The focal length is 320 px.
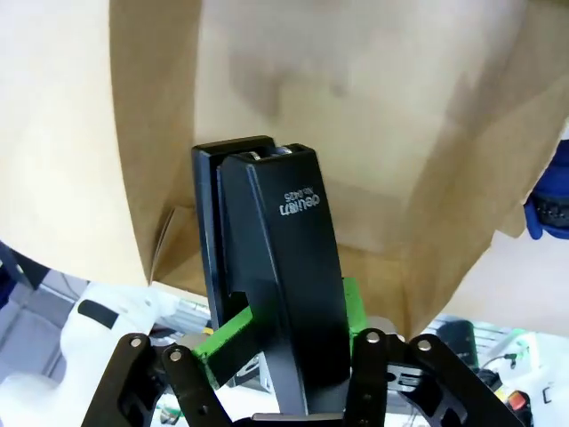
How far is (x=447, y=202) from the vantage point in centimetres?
20.7

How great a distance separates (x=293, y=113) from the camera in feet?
0.65

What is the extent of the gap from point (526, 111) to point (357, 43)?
0.324 feet

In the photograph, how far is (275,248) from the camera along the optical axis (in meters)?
0.10

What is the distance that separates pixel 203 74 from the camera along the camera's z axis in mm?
186

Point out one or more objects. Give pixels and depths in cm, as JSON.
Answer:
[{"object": "black stapler", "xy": [276, 294], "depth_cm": 10.3}]

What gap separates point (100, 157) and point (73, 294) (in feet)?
11.27

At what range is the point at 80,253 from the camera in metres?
0.19

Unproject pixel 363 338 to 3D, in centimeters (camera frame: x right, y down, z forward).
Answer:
(2.7, 4.1, 10.6)

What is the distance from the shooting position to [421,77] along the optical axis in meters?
0.17

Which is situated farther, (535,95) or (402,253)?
(402,253)

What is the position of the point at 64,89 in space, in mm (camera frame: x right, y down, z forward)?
(-99, -59, 113)

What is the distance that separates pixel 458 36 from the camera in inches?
5.62

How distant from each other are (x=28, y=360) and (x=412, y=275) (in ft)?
12.29

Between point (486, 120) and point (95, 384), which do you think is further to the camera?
point (95, 384)

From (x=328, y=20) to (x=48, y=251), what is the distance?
241 millimetres

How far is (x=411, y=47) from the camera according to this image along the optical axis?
0.15 metres

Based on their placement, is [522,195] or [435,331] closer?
[522,195]
